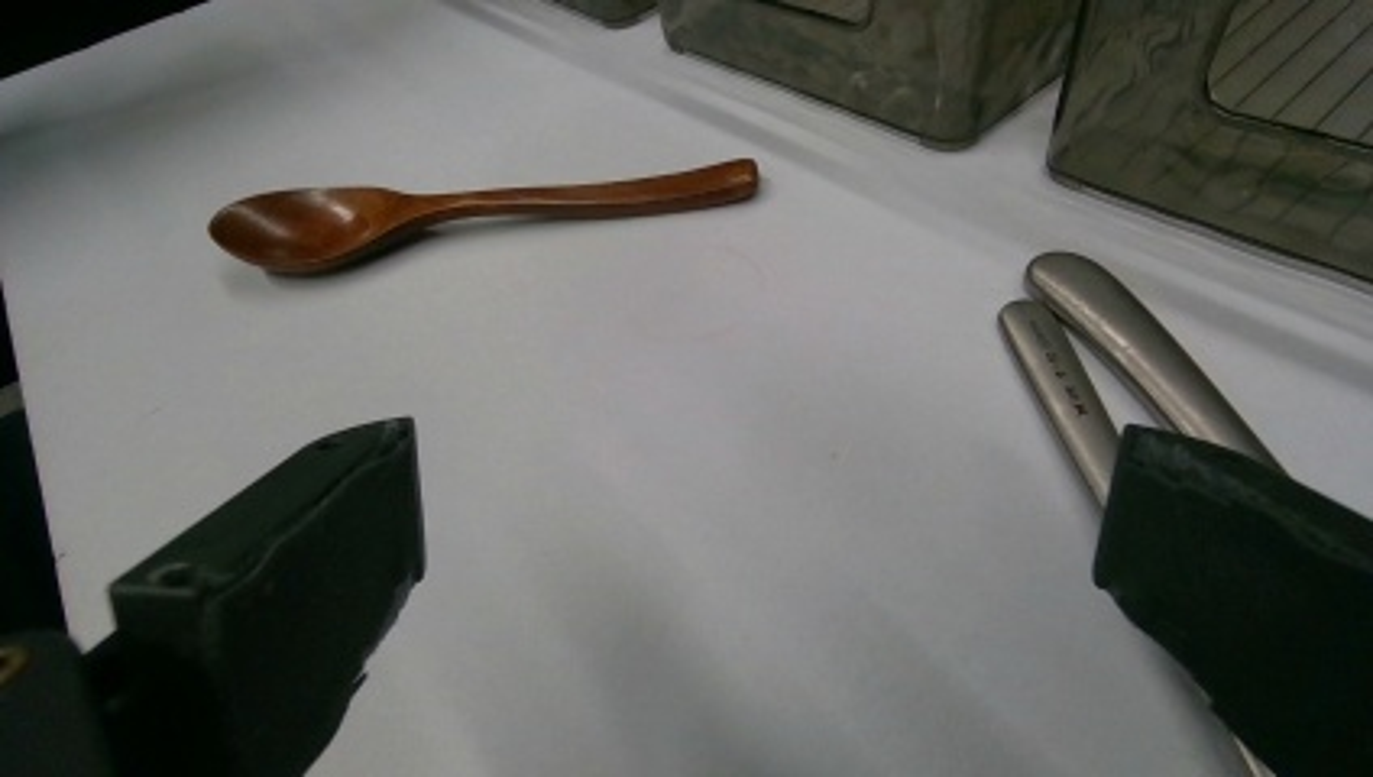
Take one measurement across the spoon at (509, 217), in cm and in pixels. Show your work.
Actual span: about 17.0 cm
Endpoints: (212, 237), (729, 203)
Span in the image = sqrt((729 - 212)^2 + (237 - 203)^2) = 518 px
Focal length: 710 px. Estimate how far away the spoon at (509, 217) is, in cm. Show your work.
Distance = focal length * actual span / span in the image = 710 * 17.0 / 518 = 23.3 cm
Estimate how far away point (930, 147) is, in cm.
22.1
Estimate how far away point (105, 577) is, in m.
0.169
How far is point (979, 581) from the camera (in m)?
0.133
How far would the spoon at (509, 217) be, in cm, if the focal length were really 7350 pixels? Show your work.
Distance = focal length * actual span / span in the image = 7350 * 17.0 / 518 = 241.2 cm
